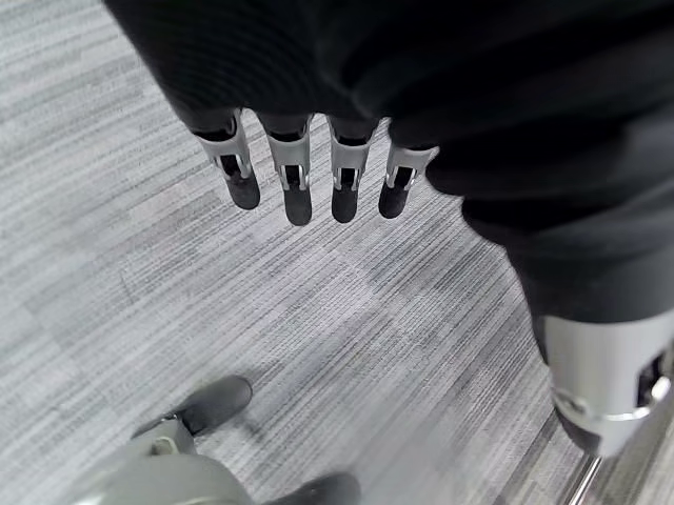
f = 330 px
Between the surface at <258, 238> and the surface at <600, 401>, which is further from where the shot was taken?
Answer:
the surface at <258, 238>
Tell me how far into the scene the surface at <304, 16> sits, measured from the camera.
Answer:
5.7 cm
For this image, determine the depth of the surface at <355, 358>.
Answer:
57.5 cm
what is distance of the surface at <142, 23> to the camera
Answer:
6.0 cm
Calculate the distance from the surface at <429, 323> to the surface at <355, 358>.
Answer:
15.8 cm
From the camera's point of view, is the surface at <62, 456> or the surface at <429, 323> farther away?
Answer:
the surface at <429, 323>
